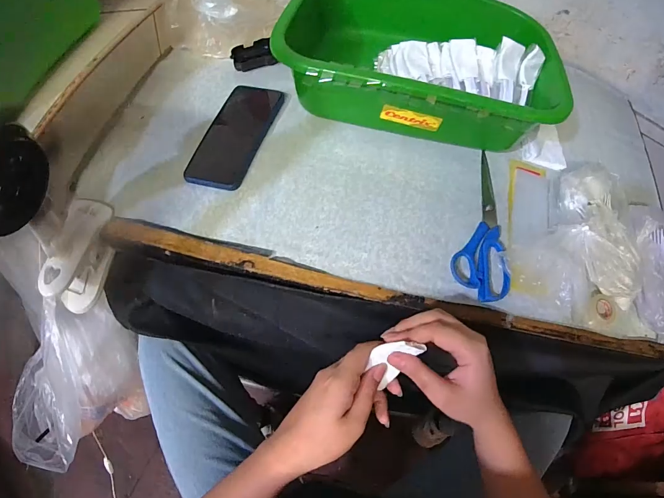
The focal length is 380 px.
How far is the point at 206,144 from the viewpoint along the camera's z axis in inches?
21.56

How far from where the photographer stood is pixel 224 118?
23.81 inches

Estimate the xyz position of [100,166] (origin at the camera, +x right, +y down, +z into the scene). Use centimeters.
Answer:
(-33.5, -12.1, 46.0)

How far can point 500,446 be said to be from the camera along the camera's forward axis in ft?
1.017

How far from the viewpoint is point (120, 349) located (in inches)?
20.86

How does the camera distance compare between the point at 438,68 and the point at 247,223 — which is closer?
the point at 247,223

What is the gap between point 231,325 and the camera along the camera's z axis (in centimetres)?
51.7

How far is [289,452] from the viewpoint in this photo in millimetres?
291

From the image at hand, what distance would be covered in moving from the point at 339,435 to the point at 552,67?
1.756 ft

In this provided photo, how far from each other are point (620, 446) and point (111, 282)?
1.379 metres

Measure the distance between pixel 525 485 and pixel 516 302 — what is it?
213 mm

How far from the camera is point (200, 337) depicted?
21.59 inches

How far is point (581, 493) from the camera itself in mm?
797

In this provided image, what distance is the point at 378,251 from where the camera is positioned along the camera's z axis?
0.420m

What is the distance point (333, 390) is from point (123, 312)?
396mm

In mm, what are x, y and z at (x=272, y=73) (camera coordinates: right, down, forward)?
(-105, -273, 548)

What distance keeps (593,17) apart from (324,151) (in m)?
0.605

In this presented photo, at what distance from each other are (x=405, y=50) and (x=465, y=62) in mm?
87

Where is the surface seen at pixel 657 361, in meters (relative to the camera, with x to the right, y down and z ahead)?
(0.438, 0.149, 0.361)
